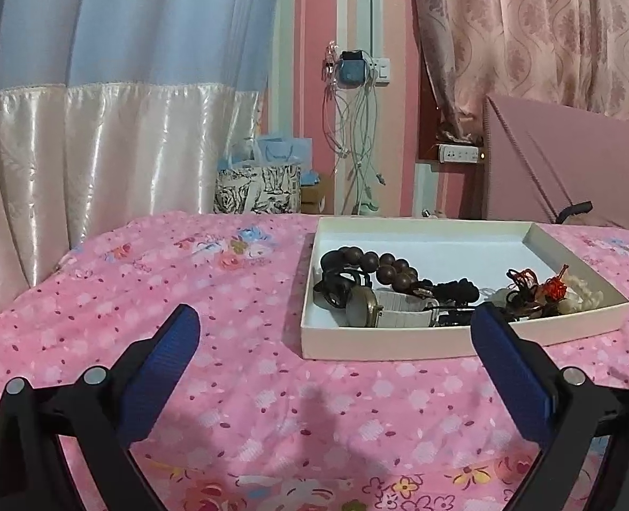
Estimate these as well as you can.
Prompt: The spot at column 234, row 196 or the spot at column 309, row 226: which one is farther away from the camera?
[A] the spot at column 234, row 196
[B] the spot at column 309, row 226
Response: [A] the spot at column 234, row 196

Prompt: The spot at column 436, row 163 or the spot at column 463, row 459: which one is farther away from the camera?
[A] the spot at column 463, row 459
[B] the spot at column 436, row 163
Response: [B] the spot at column 436, row 163

Prompt: The spot at column 179, row 222 or the spot at column 155, row 292: which one is farther away from the camera?
[A] the spot at column 179, row 222
[B] the spot at column 155, row 292
Response: [A] the spot at column 179, row 222

Prompt: Taking depth into account, what's the distance between the spot at column 309, row 226 and the spot at column 463, row 459?
[A] 21 cm
[B] 40 cm
Response: [B] 40 cm

Prompt: How far apart are the spot at column 385, row 125 and the spot at column 179, row 222 in real space, point to point?
[A] 722 cm
[B] 83 cm
[C] 170 cm
[D] 350 cm
Response: [B] 83 cm

Prompt: I want to know how far the spot at column 385, row 125 is from the camera.
[A] 106 cm
[B] 74 cm
Response: [A] 106 cm

